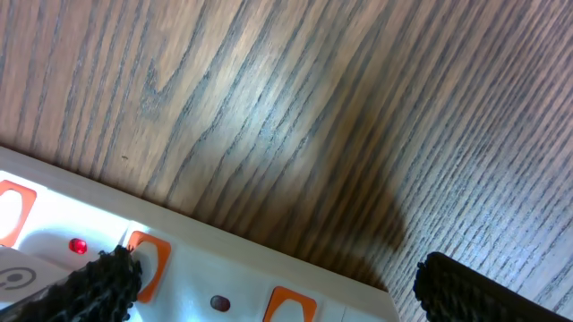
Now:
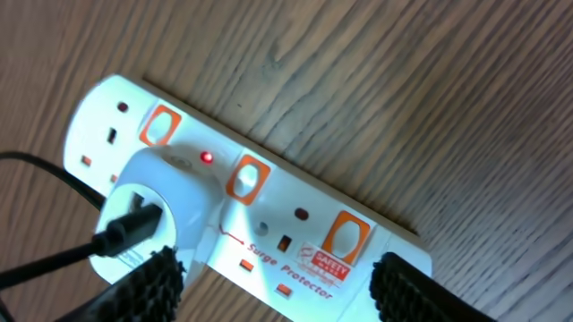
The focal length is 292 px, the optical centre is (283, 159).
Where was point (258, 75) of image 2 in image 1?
[139, 114]
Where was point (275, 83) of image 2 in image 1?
[164, 121]
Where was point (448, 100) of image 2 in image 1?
[393, 111]
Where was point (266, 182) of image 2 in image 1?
[167, 267]
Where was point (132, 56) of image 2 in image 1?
out of view
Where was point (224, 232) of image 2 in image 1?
out of view
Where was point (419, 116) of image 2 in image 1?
[359, 138]
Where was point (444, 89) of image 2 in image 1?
[384, 98]
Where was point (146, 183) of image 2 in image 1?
out of view
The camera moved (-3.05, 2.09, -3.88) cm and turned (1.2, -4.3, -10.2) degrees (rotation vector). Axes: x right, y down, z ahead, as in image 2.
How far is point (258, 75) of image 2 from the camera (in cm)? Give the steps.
In image 1: (139, 114)
Lens distortion: small
Without the rotation = (139, 114) rotated by (-1.2, 4.3, 10.2) degrees = (175, 100)
Shift in x = 175 - 258 = -83 px
Pixels from centre = 175 - 283 = -108 px
Depth = (focal length × move right - pixels from centre × move ahead) / shift = (292 × (-3.05) - (-108) × (-3.88)) / (-83) = (-890.6 - 419.04) / (-83) = -1309.64 / (-83) = 15.8 cm
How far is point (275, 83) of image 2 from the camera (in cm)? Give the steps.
In image 1: (164, 121)
Lens distortion: small
Without the rotation = (164, 121) rotated by (-1.2, 4.3, 10.2) degrees = (197, 110)
Shift in x = 197 - 275 = -78 px
Pixels from centre = 197 - 283 = -86 px
Depth = (focal length × move right - pixels from centre × move ahead) / shift = (292 × (-3.05) - (-86) × (-3.88)) / (-78) = (-890.6 - 333.68) / (-78) = -1224.28 / (-78) = 15.7 cm
